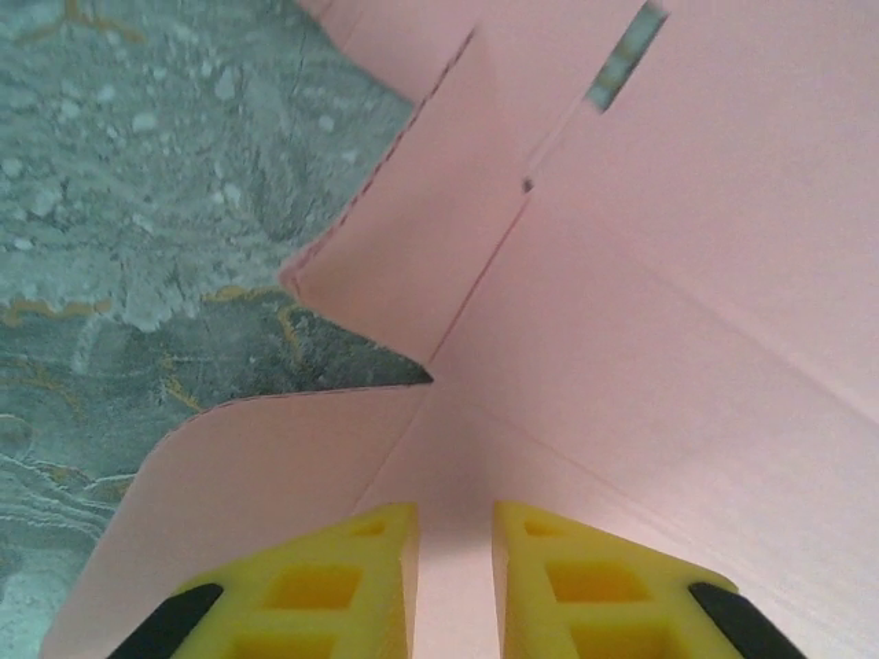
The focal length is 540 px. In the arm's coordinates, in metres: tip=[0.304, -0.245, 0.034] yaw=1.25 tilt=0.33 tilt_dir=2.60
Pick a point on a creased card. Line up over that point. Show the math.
Creased card: pixel (659, 275)
Where the gripper would land: (447, 494)
Offset right in the picture ≈ 0.041 m
Offset up in the picture ≈ 0.043 m
Picture right, in the arm's axes = (cos(yaw), sin(yaw)) = (cos(1.25), sin(1.25)) = (0.315, 0.949)
Picture up, in the arm's axes = (-sin(yaw), cos(yaw)) = (-0.949, 0.315)
Move = offset right * picture right + offset up * picture up = 0.041 * (0.315, 0.949) + 0.043 * (-0.949, 0.315) = (-0.028, 0.052) m
New position = tip + move = (0.304, -0.245) + (-0.028, 0.052) = (0.276, -0.193) m
Distance to move = sqrt((-0.028)^2 + 0.052^2) = 0.059 m
Lined up already (within 0.02 m)? 0.059 >= 0.02, so no
